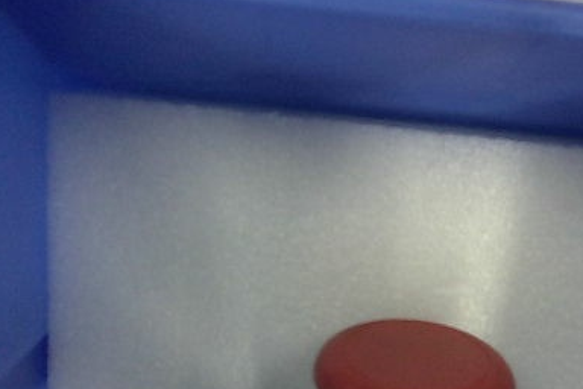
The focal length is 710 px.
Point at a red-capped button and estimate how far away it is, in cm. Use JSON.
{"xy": [416, 383], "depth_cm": 13.2}
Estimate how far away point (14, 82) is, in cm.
12.4
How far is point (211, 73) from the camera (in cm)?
13.7
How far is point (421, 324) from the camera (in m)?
0.156
